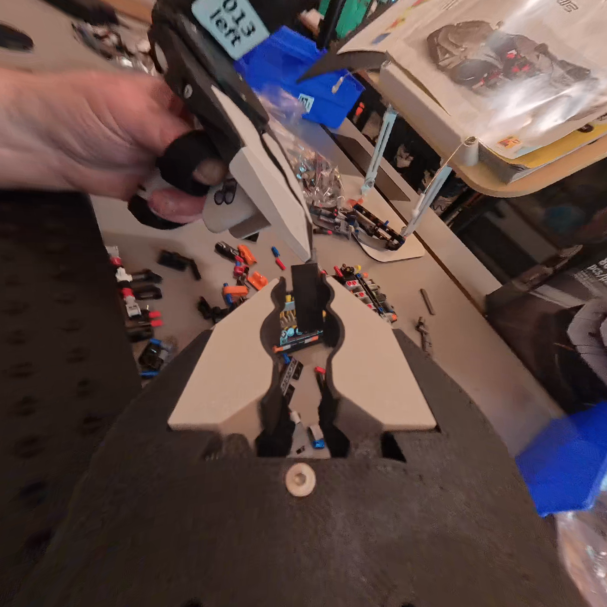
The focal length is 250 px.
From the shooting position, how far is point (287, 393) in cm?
21.7

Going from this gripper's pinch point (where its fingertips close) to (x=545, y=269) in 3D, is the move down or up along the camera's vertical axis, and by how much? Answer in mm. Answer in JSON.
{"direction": "up", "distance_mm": 38}

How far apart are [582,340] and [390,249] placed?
291 millimetres

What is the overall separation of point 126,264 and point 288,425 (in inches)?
7.72

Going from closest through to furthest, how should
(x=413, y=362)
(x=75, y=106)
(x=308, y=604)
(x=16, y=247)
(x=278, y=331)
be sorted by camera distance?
(x=308, y=604) → (x=413, y=362) → (x=278, y=331) → (x=75, y=106) → (x=16, y=247)

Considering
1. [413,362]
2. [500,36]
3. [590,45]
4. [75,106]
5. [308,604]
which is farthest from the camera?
[500,36]

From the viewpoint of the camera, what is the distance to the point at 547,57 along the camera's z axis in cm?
28.5

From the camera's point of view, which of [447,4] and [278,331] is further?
[447,4]

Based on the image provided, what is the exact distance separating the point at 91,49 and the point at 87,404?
55.3cm

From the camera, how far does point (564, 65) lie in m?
0.277

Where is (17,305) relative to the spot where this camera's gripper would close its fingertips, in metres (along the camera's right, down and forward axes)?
(-0.178, 0.016, 0.005)

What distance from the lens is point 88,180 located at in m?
0.181

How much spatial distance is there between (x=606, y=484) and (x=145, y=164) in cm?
47.4

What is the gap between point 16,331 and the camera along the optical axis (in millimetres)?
150

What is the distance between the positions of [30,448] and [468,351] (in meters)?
0.446

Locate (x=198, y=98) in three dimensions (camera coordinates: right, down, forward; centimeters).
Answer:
(-5.1, -10.0, 12.4)

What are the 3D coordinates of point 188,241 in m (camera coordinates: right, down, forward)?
(-0.121, -0.065, 0.268)

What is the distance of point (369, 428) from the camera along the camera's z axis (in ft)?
0.213

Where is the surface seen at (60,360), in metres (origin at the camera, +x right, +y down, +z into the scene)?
(-0.145, 0.034, 0.152)

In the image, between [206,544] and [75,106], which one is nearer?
[206,544]

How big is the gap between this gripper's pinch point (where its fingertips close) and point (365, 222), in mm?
306

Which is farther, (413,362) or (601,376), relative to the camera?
(601,376)

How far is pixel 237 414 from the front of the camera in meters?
0.065

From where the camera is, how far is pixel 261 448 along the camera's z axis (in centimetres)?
18.8

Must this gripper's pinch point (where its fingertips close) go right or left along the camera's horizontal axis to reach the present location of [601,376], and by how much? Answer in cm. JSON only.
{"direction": "right", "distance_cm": 40.7}

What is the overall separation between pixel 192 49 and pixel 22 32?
0.435 metres

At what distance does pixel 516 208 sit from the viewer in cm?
107.7
